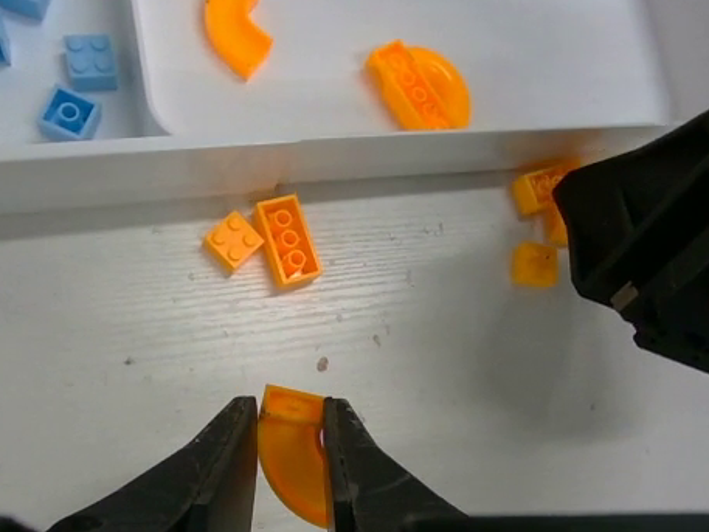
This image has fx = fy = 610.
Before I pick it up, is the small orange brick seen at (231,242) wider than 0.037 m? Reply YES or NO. NO.
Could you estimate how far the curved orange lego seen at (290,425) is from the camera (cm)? Looks like 14.8 cm.
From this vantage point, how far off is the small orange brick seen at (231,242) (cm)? Close to 21.8 cm.
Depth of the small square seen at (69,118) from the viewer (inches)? Somewhere near 8.0 in.
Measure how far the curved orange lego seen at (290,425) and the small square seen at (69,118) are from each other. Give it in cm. Roughly 13.6 cm.
